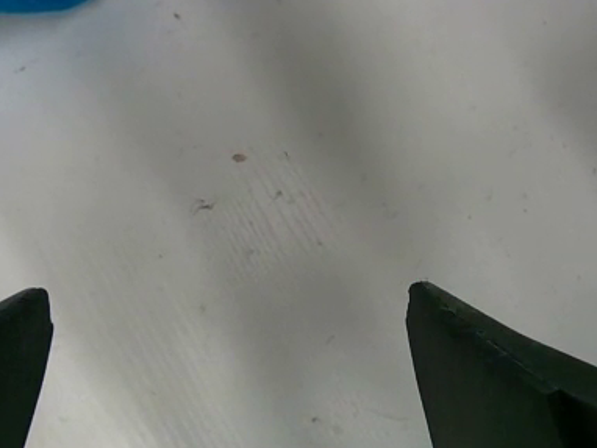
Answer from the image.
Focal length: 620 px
(1) The point at 46,102 or the point at 10,437: which one is nearer the camera?
Solution: point at 10,437
(2) What's the distance to the point at 352,60 from the camera position? (Unit: cm) Number only.
Solution: 29.9
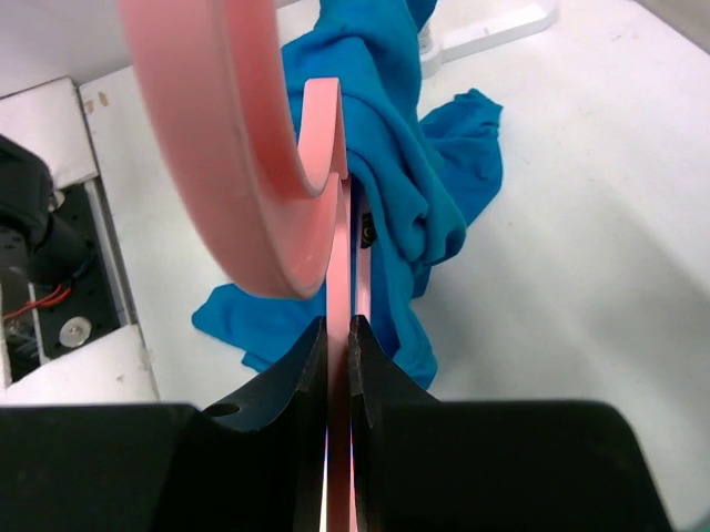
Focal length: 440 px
(3) The curved hook @ 223,166 or the t-shirt @ 389,188: which one is nearer the camera?
Solution: curved hook
(4) What's the distance to the point at 172,372 from the camera position? (Unit: cm) Number only.
Solution: 39.3
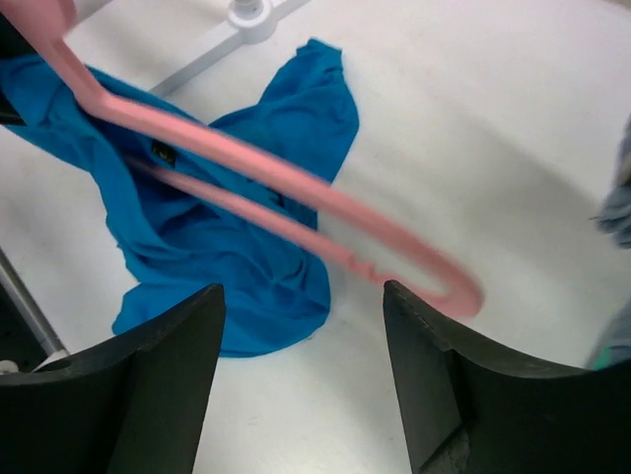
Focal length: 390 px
(5) The point at 501,239 or the point at 110,151: which one is nearer the camera?
Solution: point at 110,151
(6) What's the distance to the point at 137,351 from the camera position? (Unit: cm) Number only.
Solution: 8.2
